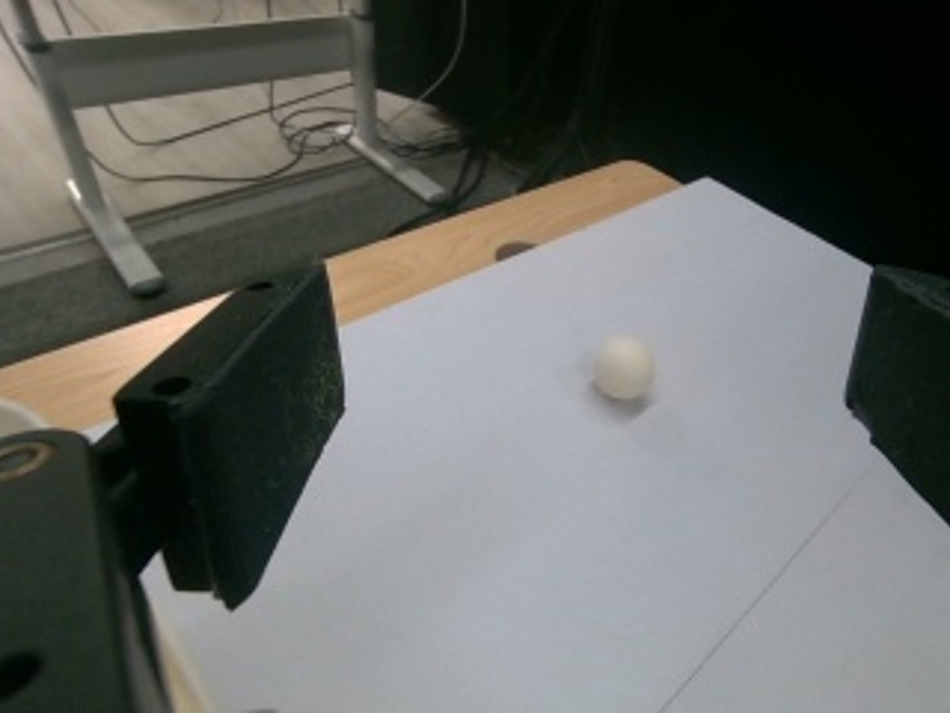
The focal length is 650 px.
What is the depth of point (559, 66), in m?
1.706
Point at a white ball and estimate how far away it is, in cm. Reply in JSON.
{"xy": [621, 360], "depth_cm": 39.9}
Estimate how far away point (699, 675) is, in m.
0.293
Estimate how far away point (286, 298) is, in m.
0.087
